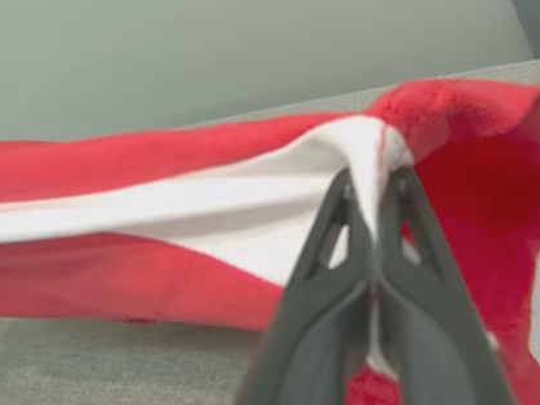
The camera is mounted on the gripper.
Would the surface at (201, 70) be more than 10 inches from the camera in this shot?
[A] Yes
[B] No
A
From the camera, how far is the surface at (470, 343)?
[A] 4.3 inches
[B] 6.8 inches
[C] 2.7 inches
C
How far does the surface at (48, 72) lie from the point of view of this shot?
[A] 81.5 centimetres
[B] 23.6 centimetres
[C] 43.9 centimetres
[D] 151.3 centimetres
A
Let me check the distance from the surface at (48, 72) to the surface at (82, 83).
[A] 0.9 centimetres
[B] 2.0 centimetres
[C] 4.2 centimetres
C
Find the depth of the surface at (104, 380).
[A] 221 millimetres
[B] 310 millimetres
B
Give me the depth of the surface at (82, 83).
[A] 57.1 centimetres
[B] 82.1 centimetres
B
